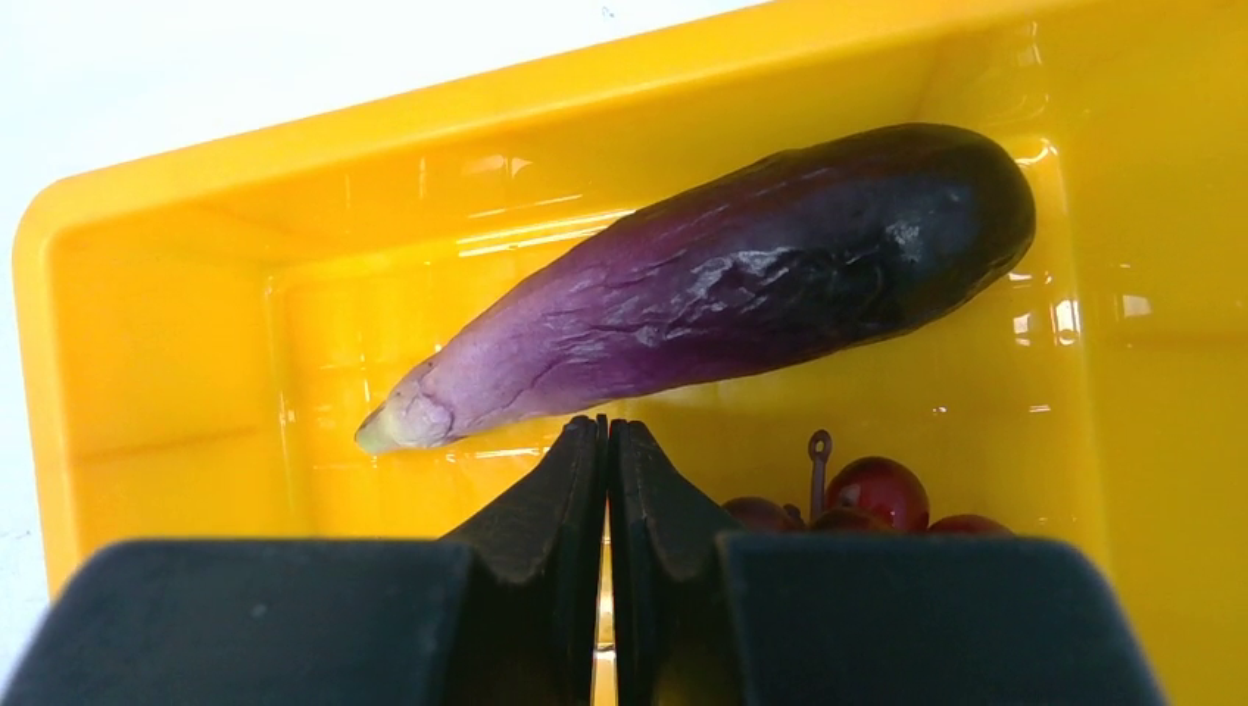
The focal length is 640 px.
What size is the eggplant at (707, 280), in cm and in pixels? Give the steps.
Actual span ≈ 13.6 cm
Endpoints: (426, 359), (1030, 190)
Span in pixels = √((1030 − 426)² + (359 − 190)²) = 627 px
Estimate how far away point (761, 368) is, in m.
0.131
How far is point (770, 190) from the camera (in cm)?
12.2
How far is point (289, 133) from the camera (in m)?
0.127
